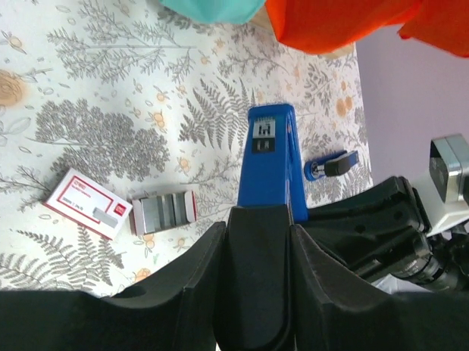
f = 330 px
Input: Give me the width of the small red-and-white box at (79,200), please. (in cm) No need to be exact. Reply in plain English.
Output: It's about 4 centimetres across.
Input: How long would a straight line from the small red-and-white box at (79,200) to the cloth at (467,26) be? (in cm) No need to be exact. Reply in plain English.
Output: My estimate is 39 centimetres.
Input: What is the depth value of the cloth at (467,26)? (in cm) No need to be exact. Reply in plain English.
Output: Maybe 30 centimetres.
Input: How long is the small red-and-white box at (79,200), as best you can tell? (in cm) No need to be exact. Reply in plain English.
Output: About 7 centimetres, I think.
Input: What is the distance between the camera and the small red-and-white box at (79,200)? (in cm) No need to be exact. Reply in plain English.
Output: Roughly 29 centimetres from the viewpoint.
